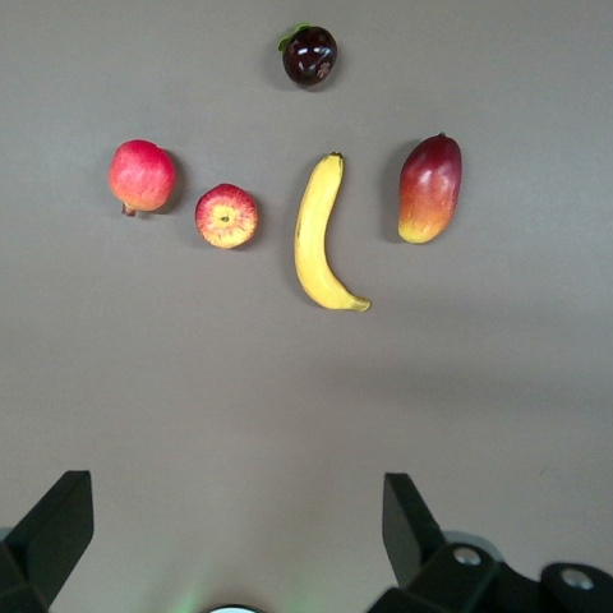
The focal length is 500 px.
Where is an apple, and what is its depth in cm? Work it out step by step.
Location: (226, 216)
Endpoints: (226, 184), (226, 248)
Span in the image = 248 - 184 = 64 px
Real span ≈ 7.2 cm
Distance from the camera = focal length · real span / span in the image = 500 · 7.2 / 64 = 56.2 cm
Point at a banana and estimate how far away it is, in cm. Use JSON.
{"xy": [322, 286], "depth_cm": 59.3}
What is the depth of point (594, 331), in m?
0.616
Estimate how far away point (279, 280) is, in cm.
63.0
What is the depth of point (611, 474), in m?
0.648
